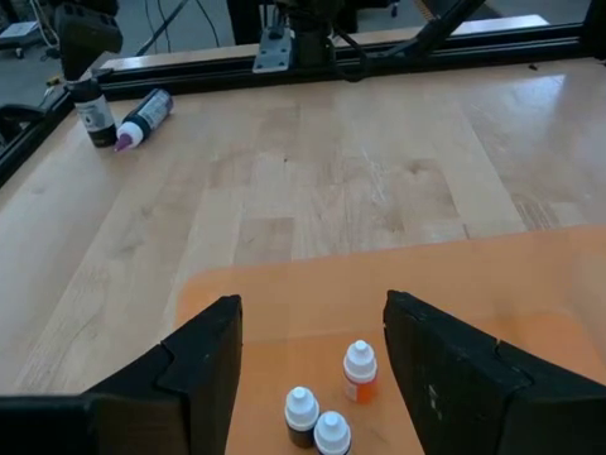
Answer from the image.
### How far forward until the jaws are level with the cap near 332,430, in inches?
2.1 in

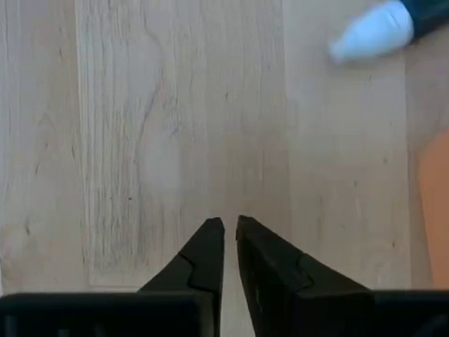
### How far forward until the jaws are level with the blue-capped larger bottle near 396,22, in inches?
0.9 in

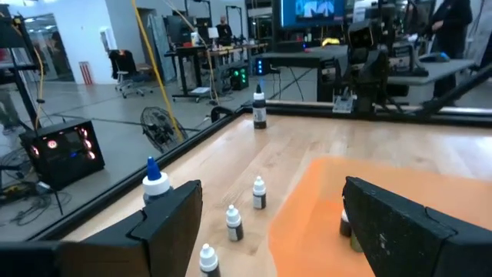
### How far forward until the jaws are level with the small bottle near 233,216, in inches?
6.0 in

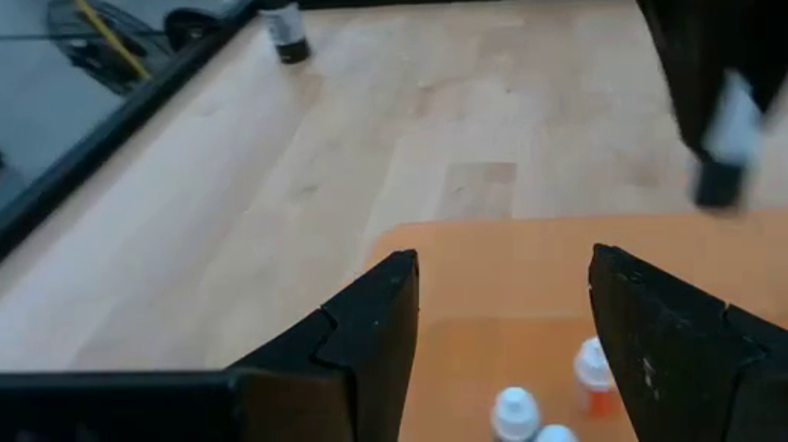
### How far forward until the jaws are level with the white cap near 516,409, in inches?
1.7 in

